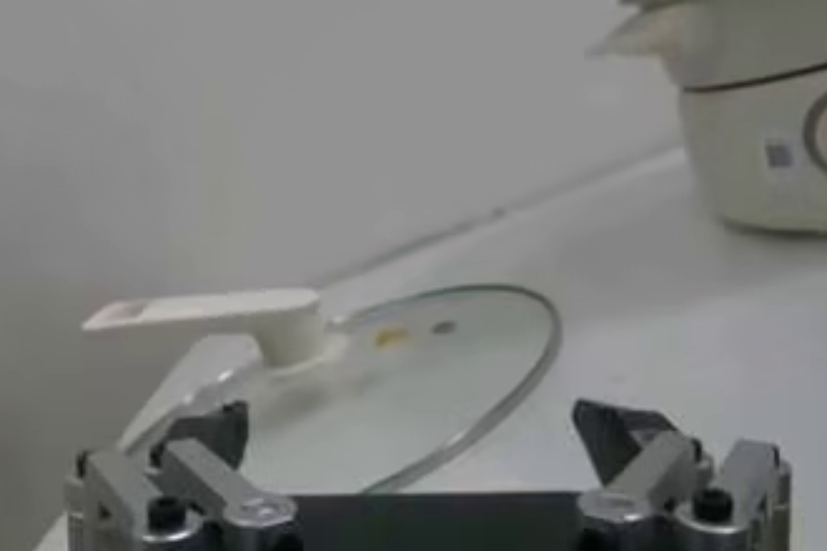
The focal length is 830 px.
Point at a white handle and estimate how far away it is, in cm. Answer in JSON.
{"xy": [276, 316], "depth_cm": 46.6}
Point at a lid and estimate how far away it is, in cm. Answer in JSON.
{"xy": [372, 414], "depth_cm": 42.2}
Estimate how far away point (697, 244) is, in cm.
49.0
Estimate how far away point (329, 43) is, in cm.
77.3
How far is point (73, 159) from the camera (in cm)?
81.1
